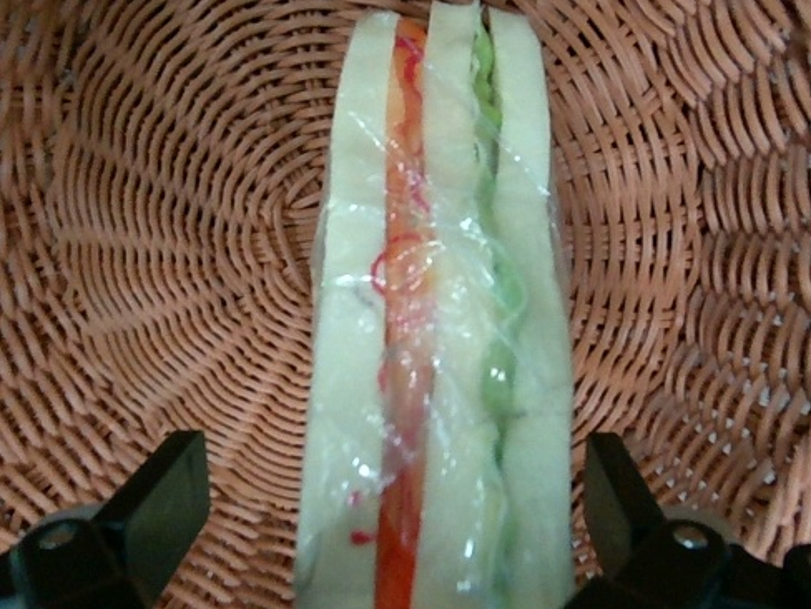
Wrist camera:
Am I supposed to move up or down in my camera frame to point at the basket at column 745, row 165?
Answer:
up
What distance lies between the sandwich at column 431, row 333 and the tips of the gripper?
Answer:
5.6 cm
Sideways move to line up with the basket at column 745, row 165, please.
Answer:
right 9.1 cm
